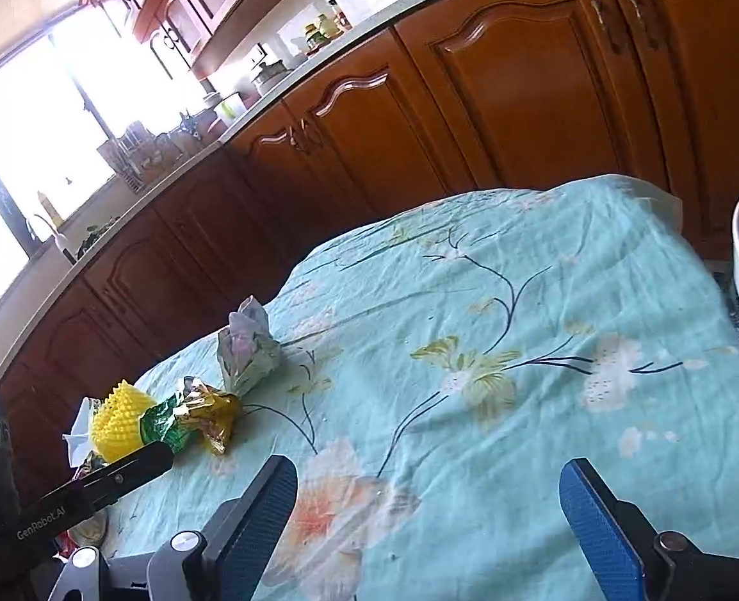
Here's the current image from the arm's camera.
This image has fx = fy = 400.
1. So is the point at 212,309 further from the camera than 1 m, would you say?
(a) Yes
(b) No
(a) Yes
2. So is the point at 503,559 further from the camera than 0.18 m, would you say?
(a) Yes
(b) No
(b) No
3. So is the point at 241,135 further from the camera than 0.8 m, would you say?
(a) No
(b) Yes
(b) Yes
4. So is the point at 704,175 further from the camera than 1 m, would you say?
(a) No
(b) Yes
(a) No
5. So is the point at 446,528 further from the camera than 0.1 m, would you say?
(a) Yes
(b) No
(a) Yes
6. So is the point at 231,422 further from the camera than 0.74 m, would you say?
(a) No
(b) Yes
(a) No
